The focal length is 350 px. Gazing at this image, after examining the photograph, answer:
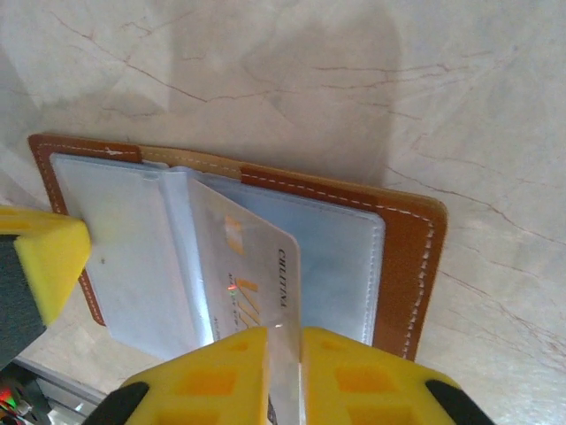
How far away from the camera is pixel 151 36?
0.103 m

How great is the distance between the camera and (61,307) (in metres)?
0.124

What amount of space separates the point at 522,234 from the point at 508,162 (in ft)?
0.065

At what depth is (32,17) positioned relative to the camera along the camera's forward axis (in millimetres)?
117

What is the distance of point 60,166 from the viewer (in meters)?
0.135

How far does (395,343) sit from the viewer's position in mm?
107

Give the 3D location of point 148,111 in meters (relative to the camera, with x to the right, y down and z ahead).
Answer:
(-0.044, -0.034, 0.116)

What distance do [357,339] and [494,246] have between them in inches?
1.89

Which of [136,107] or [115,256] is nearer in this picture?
[136,107]

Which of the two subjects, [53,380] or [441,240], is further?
[53,380]

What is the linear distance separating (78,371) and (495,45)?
29.2 centimetres

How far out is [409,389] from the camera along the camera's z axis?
0.198ft

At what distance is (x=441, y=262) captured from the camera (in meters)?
0.100

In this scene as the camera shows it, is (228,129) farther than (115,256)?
No

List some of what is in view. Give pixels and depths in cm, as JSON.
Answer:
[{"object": "pale credit card", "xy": [253, 256], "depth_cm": 10.1}, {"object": "card holder", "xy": [406, 256], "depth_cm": 9.2}]

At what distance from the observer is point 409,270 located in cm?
9.3

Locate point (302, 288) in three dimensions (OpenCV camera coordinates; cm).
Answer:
(0.7, 2.3, 10.8)

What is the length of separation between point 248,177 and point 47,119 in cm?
9.4
